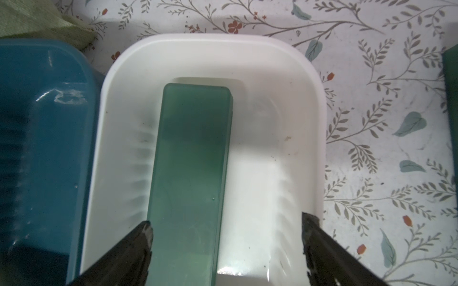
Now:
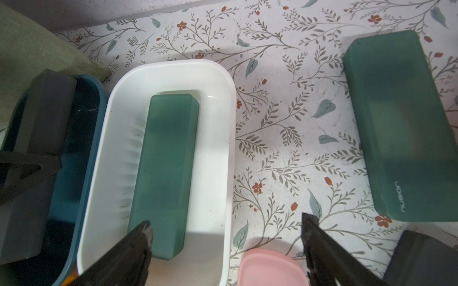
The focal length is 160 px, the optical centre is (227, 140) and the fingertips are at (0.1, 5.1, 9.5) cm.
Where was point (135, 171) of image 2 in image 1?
[146, 191]
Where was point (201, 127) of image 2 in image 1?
[236, 134]
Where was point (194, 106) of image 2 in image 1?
[230, 106]
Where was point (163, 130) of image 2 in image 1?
[185, 137]
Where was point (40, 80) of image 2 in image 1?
out of view
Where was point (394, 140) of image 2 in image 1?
out of view
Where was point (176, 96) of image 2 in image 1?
[206, 88]
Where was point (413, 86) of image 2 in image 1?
out of view
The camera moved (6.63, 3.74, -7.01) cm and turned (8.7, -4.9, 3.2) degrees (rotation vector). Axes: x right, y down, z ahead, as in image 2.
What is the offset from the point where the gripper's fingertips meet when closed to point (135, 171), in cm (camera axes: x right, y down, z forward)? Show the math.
Same point in image 1: (146, 191)
Lens distortion: small
With the camera's turn undone = (146, 191) rotated by (-8.7, 4.9, -3.2) degrees = (162, 221)
Parallax in y = 221 − 171 = 50 px
Pixels from centre = 221 − 140 = 81 px
Depth = (focal length × move down − pixels from centre × move ahead) / parallax = (160 × 3.74 − 81 × (-7.01)) / 50 = (598.4 − (-567.81)) / 50 = 1166.21 / 50 = 23.3 cm
Right of the camera ≈ -13.3 cm
Down from the camera ≈ 4.3 cm
Offset = (right, down, depth) − fingertips = (-13.3, 4.3, 23.3) − (0.1, 5.1, 9.5) = (-13.4, -0.8, 13.8) cm
Between the fingers? no
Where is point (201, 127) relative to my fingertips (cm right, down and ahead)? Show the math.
Same point in image 1: (236, 134)
Lens distortion: small
With the camera's turn undone = (236, 134) rotated by (-8.7, 4.9, -3.2) degrees = (250, 158)
Parallax in x = 250 − 201 = 49 px
Pixels from centre = 250 − 227 = 23 px
Depth = (focal length × move right − pixels from centre × move ahead) / parallax = (160 × 6.63 − 23 × (-7.01)) / 49 = (1060.8 − (-161.23)) / 49 = 1222.03 / 49 = 24.9 cm
Right of the camera ≈ -4.0 cm
Down from the camera ≈ -1.8 cm
Offset = (right, down, depth) − fingertips = (-4.0, -1.8, 24.9) − (0.1, 5.1, 9.5) = (-4.1, -6.9, 15.4) cm
Between the fingers? no
